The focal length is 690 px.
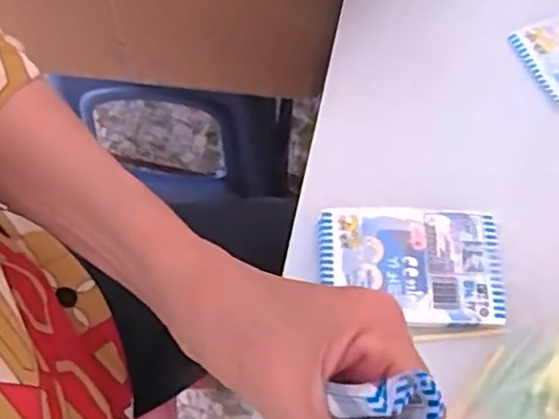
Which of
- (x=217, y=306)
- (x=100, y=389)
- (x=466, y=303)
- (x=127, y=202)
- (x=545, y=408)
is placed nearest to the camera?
(x=217, y=306)

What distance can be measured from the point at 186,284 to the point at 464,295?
0.202 meters

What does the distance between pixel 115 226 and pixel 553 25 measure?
0.354 m

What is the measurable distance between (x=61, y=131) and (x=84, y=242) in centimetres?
5.3

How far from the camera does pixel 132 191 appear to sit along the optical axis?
0.307 m

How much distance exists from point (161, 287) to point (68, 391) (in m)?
0.177

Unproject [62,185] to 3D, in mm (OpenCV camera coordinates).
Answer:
(-99, -11, 309)

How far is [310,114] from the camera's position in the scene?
4.118ft

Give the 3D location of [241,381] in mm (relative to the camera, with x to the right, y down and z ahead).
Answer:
(-15, 67, 266)

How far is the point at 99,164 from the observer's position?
31.2cm

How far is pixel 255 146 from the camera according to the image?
3.157 ft

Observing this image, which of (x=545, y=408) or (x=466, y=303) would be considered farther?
(x=466, y=303)

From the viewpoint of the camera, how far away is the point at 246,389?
0.265 meters

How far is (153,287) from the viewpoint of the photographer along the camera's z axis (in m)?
0.293

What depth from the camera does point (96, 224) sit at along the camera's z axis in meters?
0.305

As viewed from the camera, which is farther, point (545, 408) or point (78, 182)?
point (545, 408)

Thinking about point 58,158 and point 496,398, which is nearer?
point 58,158

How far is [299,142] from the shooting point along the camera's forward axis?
4.009 ft

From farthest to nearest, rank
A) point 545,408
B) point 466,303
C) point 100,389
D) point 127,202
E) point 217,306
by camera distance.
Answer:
point 100,389 > point 466,303 > point 545,408 > point 127,202 > point 217,306

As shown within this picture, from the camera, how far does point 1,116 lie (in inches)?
12.47

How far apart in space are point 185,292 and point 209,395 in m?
0.826

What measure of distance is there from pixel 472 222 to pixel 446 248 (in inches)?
0.91

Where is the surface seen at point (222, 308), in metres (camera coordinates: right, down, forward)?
(-0.022, 0.038, 0.265)
